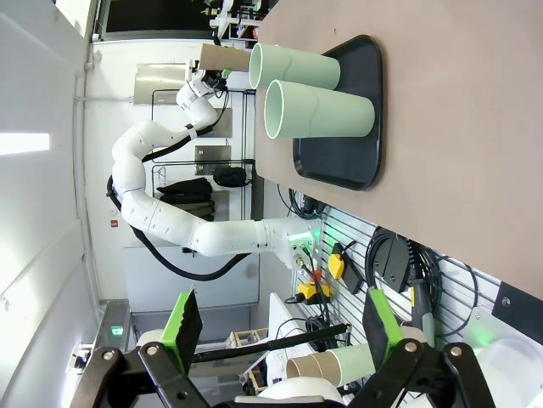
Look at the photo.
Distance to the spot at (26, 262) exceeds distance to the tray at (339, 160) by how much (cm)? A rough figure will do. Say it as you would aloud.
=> one hundred fifty-three centimetres
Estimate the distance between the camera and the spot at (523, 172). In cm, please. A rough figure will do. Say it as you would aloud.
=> twenty-three centimetres
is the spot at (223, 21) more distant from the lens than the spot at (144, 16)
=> nope
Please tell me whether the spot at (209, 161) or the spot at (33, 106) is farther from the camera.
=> the spot at (209, 161)
